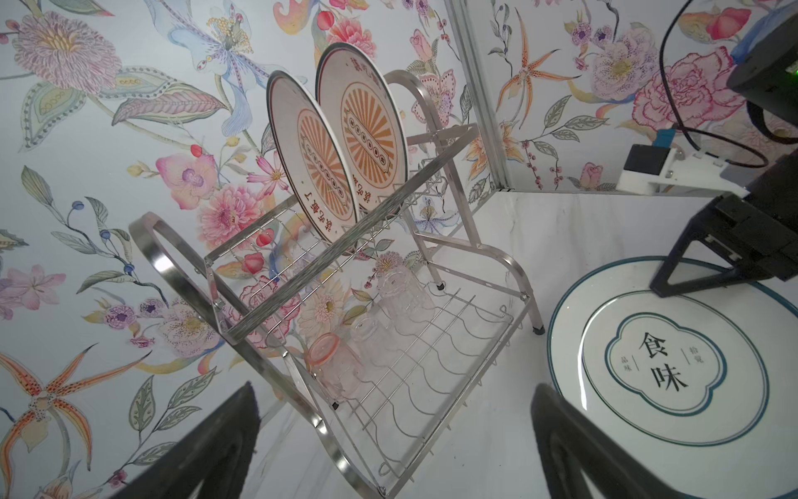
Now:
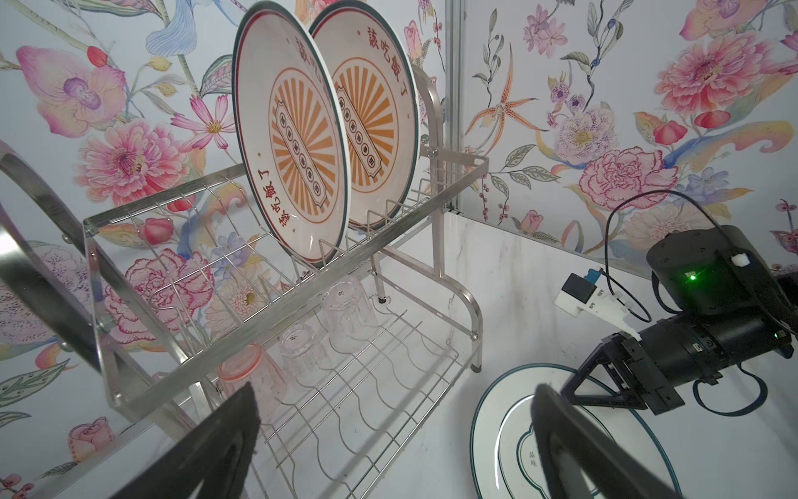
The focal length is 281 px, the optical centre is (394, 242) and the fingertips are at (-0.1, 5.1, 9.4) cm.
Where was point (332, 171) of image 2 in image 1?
[343, 173]
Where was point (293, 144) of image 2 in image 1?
[319, 165]
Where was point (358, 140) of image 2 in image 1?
[370, 147]
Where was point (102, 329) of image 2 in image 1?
[217, 307]
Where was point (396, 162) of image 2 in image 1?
[397, 153]
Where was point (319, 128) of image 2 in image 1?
[328, 145]
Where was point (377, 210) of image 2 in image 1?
[385, 194]
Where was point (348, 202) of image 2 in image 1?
[352, 190]
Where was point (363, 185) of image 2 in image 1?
[382, 181]
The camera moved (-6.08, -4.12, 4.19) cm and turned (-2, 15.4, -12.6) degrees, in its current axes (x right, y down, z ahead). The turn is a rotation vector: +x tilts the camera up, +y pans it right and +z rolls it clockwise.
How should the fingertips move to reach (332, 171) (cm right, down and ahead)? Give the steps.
In image 1: (343, 173)
Lens distortion: small
With the camera's turn undone = (343, 173) rotated by (2, -15.4, 12.6) degrees = (278, 137)
Shift in x = 278 - 332 = -54 px
Pixels from centre = 278 - 394 = -116 px
Depth = (focal length * move right - pixels from centre * move ahead) / shift = (281 * (-6.08) - (-116) * 4.19) / (-54) = (-1708.48 - (-486.04)) / (-54) = -1222.44 / (-54) = 22.6 cm
Right of the camera ~ -5.0 cm
Down from the camera ~ -5.4 cm
Offset = (right, down, depth) - fingertips = (-5.0, -5.4, 22.6) - (-0.1, 5.1, 9.4) = (-4.9, -10.5, 13.2) cm
Would the fingertips close on that exact spot? no
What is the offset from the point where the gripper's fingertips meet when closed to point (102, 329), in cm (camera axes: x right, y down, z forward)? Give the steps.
In image 1: (217, 307)
Lens distortion: small
With the camera's turn undone = (217, 307) rotated by (2, -15.4, 12.6) degrees = (76, 252)
Shift in y = 252 - 329 = -77 px
Pixels from centre = 252 - 242 = 10 px
Depth = (focal length * move down - pixels from centre * move ahead) / shift = (281 * (-4.12) - 10 * 4.19) / (-77) = (-1157.72 - 41.9) / (-77) = -1199.62 / (-77) = 15.6 cm
Right of the camera ~ -16.3 cm
Down from the camera ~ 4.5 cm
Offset = (right, down, depth) - fingertips = (-16.3, 4.5, 15.6) - (-0.1, 5.1, 9.4) = (-16.2, -0.6, 6.2) cm
Would the fingertips close on that exact spot? no
